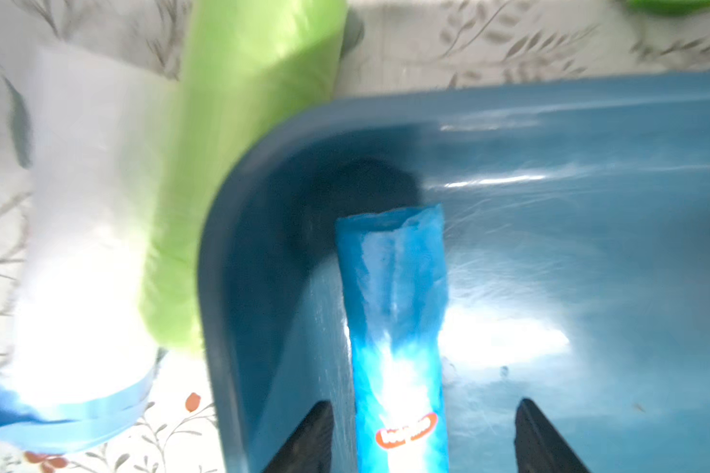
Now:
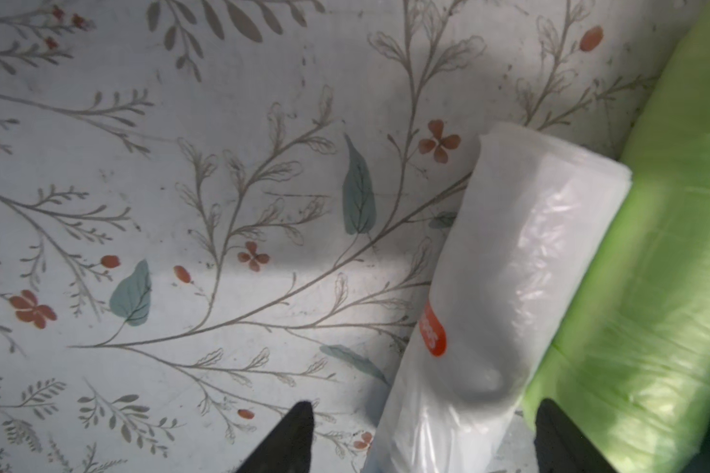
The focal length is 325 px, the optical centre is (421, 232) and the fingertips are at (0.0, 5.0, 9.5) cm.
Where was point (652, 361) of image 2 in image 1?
[176, 215]
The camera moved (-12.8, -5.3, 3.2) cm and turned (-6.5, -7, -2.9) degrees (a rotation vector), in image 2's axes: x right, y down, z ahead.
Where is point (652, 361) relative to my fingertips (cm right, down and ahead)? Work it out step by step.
Same point in image 1: (176, 215)
Lens distortion: small
With the camera's turn undone = (176, 215) rotated by (6.5, 7, 2.9) degrees = (232, 170)
Shift in x = 232 - 652 = -420 px
Pixels from centre = 232 - 421 = -189 px
Depth = (focal length * move right - pixels from centre * move ahead) / shift = (325 * (-12.8) - (-189) * 3.2) / (-420) = (-4160 - (-604.8)) / (-420) = -3555.2 / (-420) = 8.5 cm
Right of the camera ~ 6.0 cm
Down from the camera ~ 3.2 cm
Offset = (right, down, depth) - fingertips = (6.0, 3.2, 8.5) - (0.0, 5.0, 9.5) = (6.0, -1.8, -1.0) cm
Would the fingertips close on that exact spot? no
